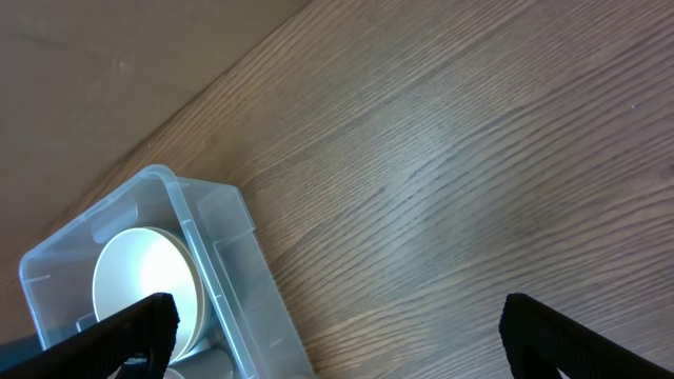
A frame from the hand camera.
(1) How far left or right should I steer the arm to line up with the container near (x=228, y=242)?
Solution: About 12.9 centimetres left, I think.
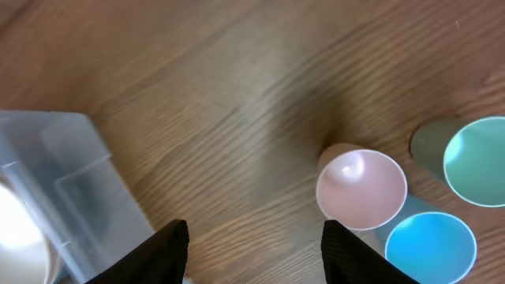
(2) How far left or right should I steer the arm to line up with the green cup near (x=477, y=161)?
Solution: About 23.4 centimetres right, I think.
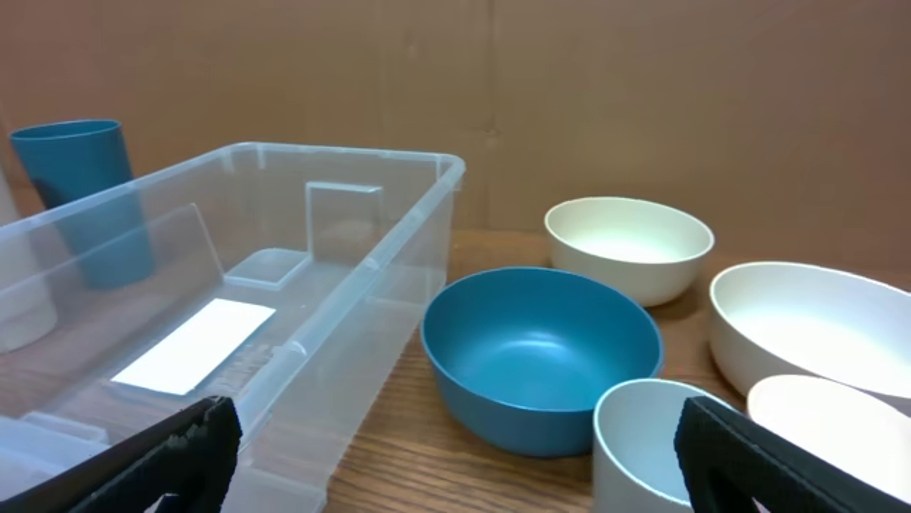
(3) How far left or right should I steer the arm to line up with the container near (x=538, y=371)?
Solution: About 7.0 centimetres right, I think.
